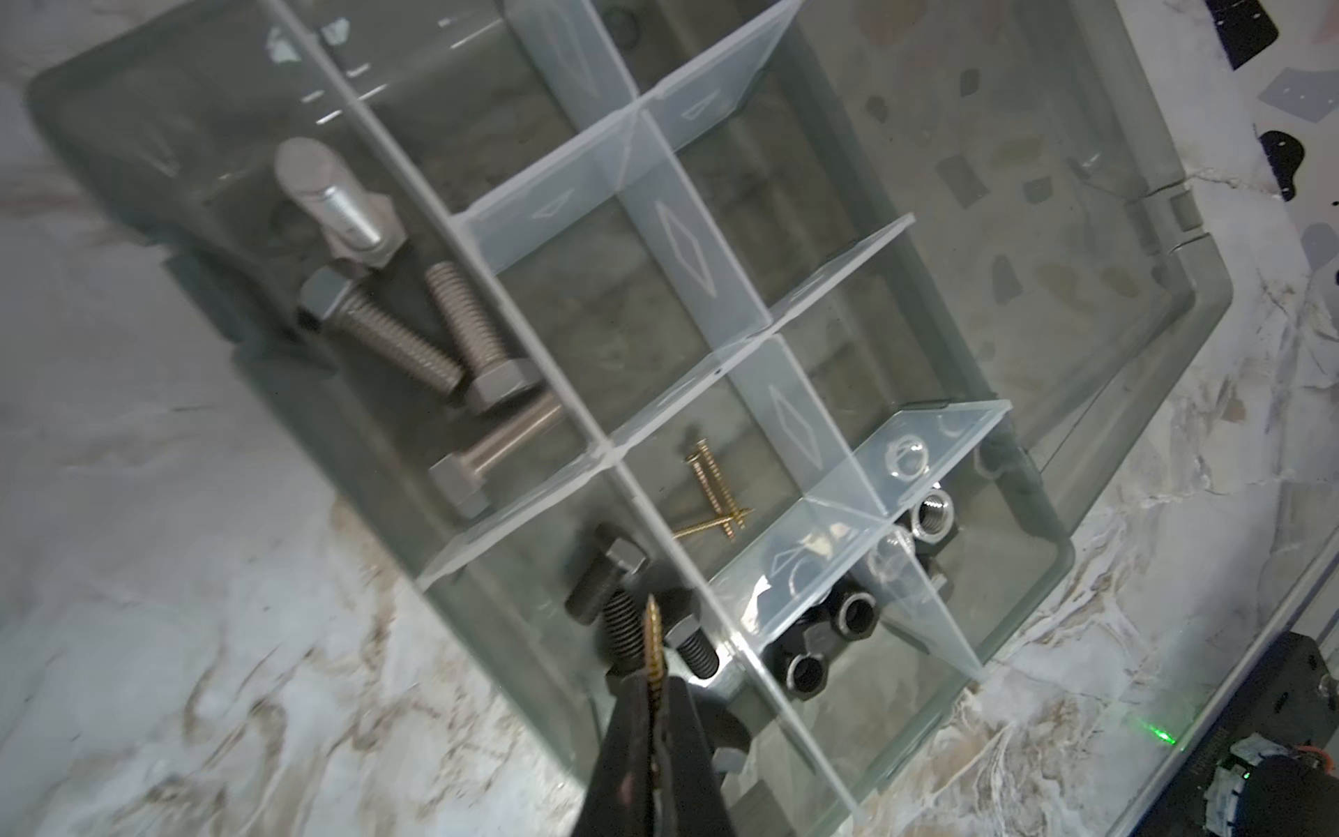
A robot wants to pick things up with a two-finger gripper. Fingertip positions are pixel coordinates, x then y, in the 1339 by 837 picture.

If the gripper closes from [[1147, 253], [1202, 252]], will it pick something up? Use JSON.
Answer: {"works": false, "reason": "misses"}

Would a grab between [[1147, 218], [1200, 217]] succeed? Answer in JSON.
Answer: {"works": true}

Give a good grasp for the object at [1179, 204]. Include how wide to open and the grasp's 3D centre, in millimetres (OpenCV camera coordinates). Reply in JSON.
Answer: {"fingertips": [[1170, 177], [1175, 250]], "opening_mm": 37, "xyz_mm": [283, -117, 262]}

